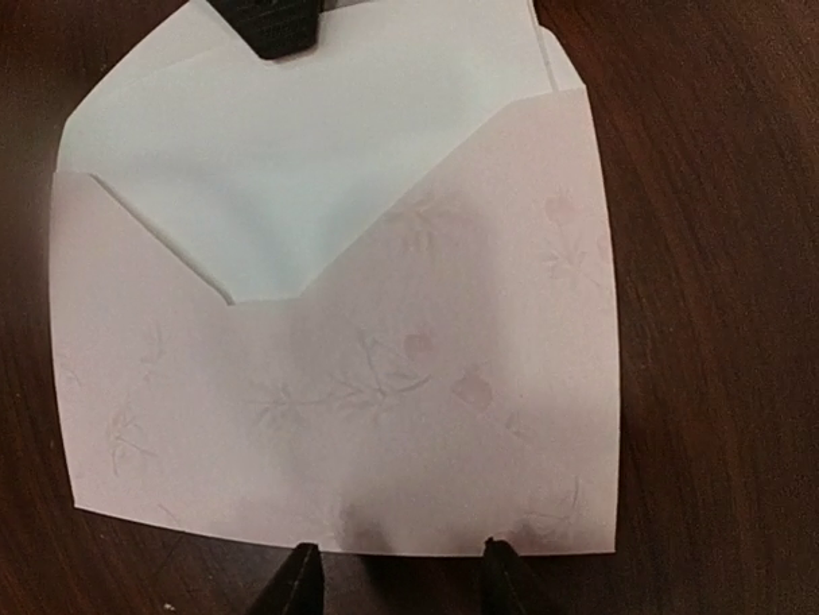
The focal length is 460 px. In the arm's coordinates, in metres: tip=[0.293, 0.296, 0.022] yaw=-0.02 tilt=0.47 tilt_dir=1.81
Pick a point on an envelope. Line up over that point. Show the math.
Envelope: pixel (407, 398)
Where the gripper would land: (408, 544)
Error right in the picture ≈ 0.000 m
Error up in the picture ≈ 0.037 m
Picture right, in the arm's axes = (cos(yaw), sin(yaw)) = (cos(-0.02), sin(-0.02)) = (1.000, -0.020)
Picture up, in the arm's axes = (-sin(yaw), cos(yaw)) = (0.020, 1.000)
Move = error right · picture right + error up · picture up = 0.000 · (1.000, -0.020) + 0.037 · (0.020, 1.000) = (0.001, 0.037) m
New position = tip + move = (0.293, 0.296) + (0.001, 0.037) = (0.294, 0.333) m
Distance to move = √(0.001² + 0.037²) = 0.037 m
Already lined up (within 0.02 m)? 0.037 ≥ 0.02, so no
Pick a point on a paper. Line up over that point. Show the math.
Paper: pixel (257, 165)
Where the gripper would land: (408, 544)
Error right in the picture ≈ -0.037 m
Error up in the picture ≈ 0.095 m
Picture right, in the arm's axes = (cos(yaw), sin(yaw)) = (cos(-0.02), sin(-0.02)) = (1.000, -0.020)
Picture up, in the arm's axes = (-sin(yaw), cos(yaw)) = (0.020, 1.000)
Move = error right · picture right + error up · picture up = -0.037 · (1.000, -0.020) + 0.095 · (0.020, 1.000) = (-0.035, 0.096) m
New position = tip + move = (0.293, 0.296) + (-0.035, 0.096) = (0.258, 0.392) m
Distance to move = √((-0.035)² + 0.096²) = 0.102 m
Already lined up (within 0.02 m)? 0.102 ≥ 0.02, so no
